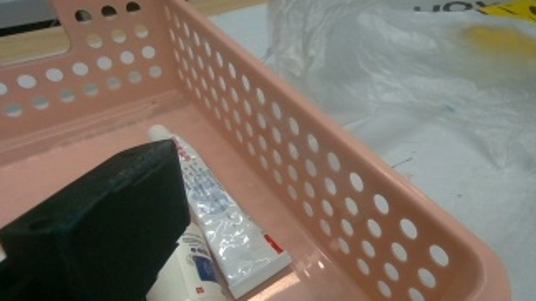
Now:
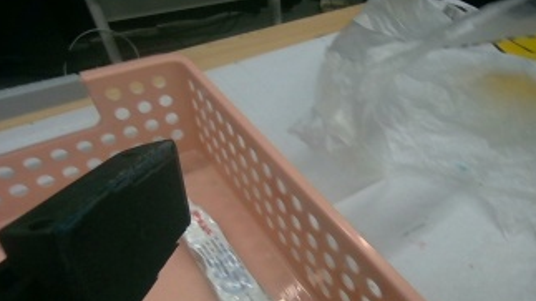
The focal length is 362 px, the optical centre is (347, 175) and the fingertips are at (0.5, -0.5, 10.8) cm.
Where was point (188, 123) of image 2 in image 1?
[166, 59]
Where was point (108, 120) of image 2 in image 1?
[79, 48]
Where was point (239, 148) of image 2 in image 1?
[230, 81]
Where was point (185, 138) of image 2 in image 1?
[163, 76]
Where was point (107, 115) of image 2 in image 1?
[77, 42]
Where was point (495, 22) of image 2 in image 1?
out of view
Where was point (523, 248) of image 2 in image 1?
[512, 180]
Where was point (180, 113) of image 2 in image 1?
[157, 47]
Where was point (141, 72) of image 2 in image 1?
out of view
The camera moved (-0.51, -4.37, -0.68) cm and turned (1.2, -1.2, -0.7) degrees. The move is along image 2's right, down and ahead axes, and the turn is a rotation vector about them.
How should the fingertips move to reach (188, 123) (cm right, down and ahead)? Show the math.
In image 1: (166, 59)
Lens distortion: small
Corrected for the turn = (166, 59) rotated by (-1.2, 1.2, 0.7) degrees = (178, 66)
Shift in y = 66 - 123 = -57 px
Pixels from centre = 66 - 175 = -109 px
Depth = (focal length * move down - pixels from centre * move ahead) / shift = (362 * (-4.37) - (-109) * (-0.68)) / (-57) = (-1581.94 - 74.12) / (-57) = -1656.06 / (-57) = 29.1 cm
Right of the camera = (x - centre x) * depth / focal length = (188 - 347) * 29.1 / 362 = -12.8 cm
Down from the camera = (y - centre y) * depth / focal length = (123 - 175) * 29.1 / 362 = -4.2 cm
Offset = (right, down, depth) - fingertips = (-12.8, -4.2, 29.1) - (0.5, -0.5, 10.8) = (-13.3, -3.7, 18.3) cm
Would closing now pinch that exact spot? no
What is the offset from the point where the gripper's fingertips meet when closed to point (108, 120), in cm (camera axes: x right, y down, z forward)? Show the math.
In image 1: (79, 48)
Lens distortion: small
Corrected for the turn = (79, 48) rotated by (-1.2, 1.2, 0.7) degrees = (94, 55)
Shift in y = 55 - 120 = -65 px
Pixels from centre = 55 - 175 = -120 px
Depth = (focal length * move down - pixels from centre * move ahead) / shift = (362 * (-4.37) - (-120) * (-0.68)) / (-65) = (-1581.94 - 81.6) / (-65) = -1663.54 / (-65) = 25.6 cm
Right of the camera: about -17.1 cm
Down from the camera: about -3.9 cm
Offset = (right, down, depth) - fingertips = (-17.1, -3.9, 25.6) - (0.5, -0.5, 10.8) = (-17.6, -3.4, 14.8) cm
Would closing now pinch that exact spot? no
